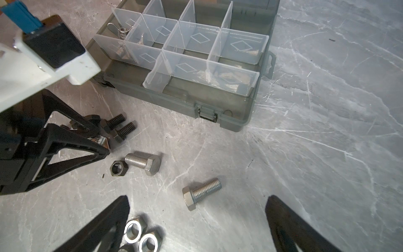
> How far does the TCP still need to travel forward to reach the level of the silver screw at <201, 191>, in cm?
6.3cm
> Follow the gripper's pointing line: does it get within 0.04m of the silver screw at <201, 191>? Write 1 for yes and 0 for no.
0
